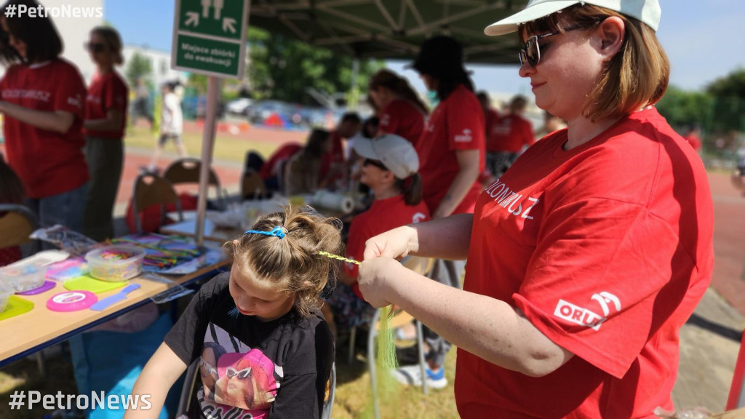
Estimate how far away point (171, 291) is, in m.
2.043
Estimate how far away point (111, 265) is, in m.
2.027
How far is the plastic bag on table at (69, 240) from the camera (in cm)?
225.8
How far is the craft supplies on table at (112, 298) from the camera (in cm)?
184.5
